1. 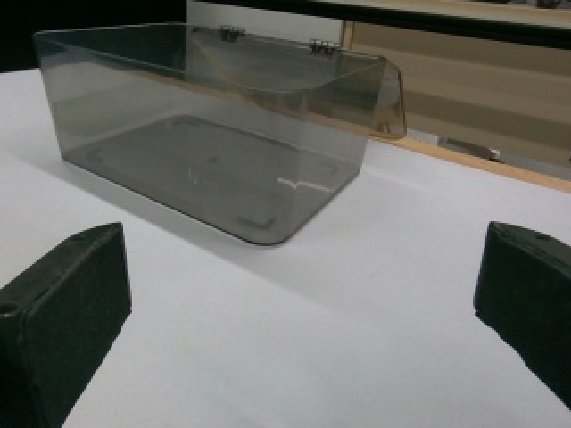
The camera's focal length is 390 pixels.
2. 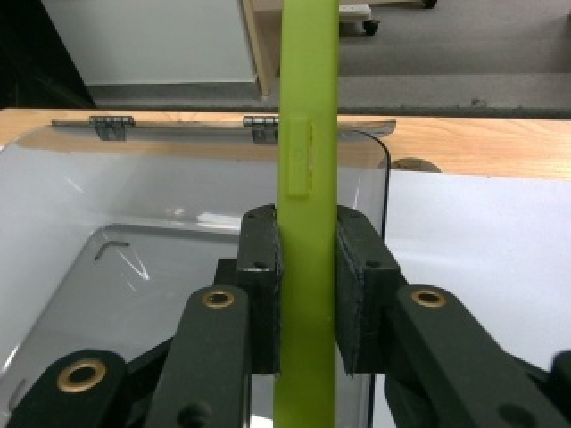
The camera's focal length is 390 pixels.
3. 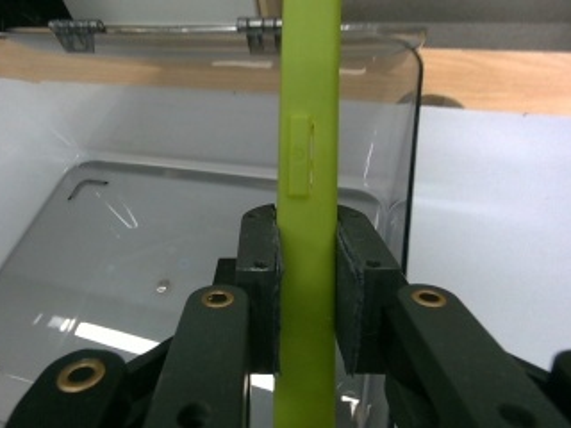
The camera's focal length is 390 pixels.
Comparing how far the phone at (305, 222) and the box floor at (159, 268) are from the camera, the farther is the box floor.
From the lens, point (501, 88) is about 29.6 cm away.
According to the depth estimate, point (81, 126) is 27.0 cm from the camera.
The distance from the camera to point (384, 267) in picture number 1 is 24.1 cm.
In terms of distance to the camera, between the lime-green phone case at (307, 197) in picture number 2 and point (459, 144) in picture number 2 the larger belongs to point (459, 144) in picture number 2.
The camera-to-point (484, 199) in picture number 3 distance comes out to 22.1 cm.
